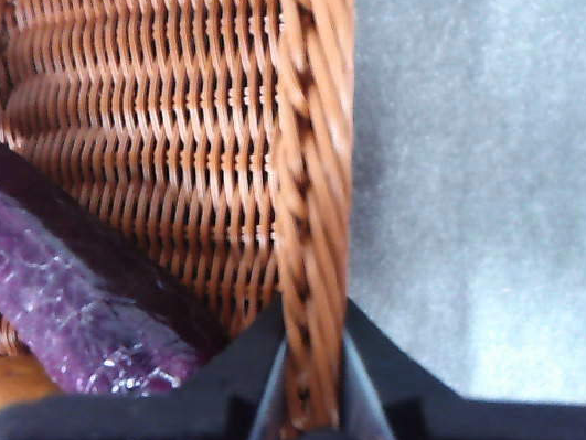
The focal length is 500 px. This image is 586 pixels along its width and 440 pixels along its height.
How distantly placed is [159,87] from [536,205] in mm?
129

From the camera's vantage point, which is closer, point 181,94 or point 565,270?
point 565,270

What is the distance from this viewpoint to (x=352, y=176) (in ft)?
0.53

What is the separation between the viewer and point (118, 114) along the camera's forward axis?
0.596 feet

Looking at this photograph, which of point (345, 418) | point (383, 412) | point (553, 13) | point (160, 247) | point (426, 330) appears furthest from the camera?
point (160, 247)

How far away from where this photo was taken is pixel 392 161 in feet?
0.51

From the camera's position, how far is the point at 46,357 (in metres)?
0.14

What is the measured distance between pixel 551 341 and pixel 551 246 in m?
0.03

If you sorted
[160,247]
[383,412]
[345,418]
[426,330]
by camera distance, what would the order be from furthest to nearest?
[160,247] > [426,330] > [345,418] > [383,412]

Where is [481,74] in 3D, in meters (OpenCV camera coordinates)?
(0.055, -0.043, 0.143)

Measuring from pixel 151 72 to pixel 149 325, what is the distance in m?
0.09

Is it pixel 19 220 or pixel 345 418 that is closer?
pixel 345 418

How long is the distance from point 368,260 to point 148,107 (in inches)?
3.68

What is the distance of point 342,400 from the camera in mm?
108

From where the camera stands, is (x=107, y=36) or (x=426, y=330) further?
(x=107, y=36)

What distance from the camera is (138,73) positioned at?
178 millimetres

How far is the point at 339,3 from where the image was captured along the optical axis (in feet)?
0.31

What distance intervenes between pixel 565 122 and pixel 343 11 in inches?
3.08

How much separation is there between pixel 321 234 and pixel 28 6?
178mm

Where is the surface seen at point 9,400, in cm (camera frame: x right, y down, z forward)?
(-8.3, 5.3, 15.3)

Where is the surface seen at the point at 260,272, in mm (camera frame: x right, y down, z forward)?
(-10, 17, 162)

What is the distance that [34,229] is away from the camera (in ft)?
0.48

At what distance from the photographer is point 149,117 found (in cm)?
17.8
